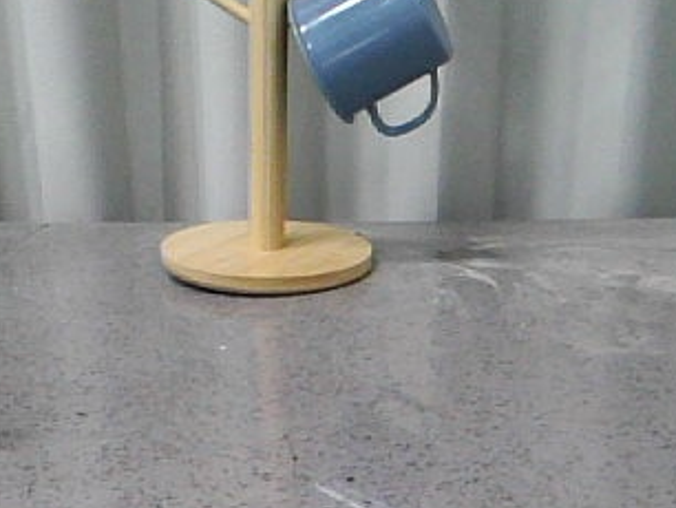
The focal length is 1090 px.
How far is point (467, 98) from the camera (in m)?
0.755
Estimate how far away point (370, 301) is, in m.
0.586
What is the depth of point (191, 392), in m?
0.466
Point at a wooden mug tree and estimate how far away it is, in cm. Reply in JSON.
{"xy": [255, 257], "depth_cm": 62.5}
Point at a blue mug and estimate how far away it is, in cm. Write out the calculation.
Position in the image: (374, 32)
Edges: (319, 80), (442, 19)
Span in pixels = √((442 - 319)² + (80 - 19)²) = 137 px
Physical span ≈ 7.0 cm
Distance = focal length · physical span / span in pixels = 1090 · 7.0 / 137 = 55.7 cm
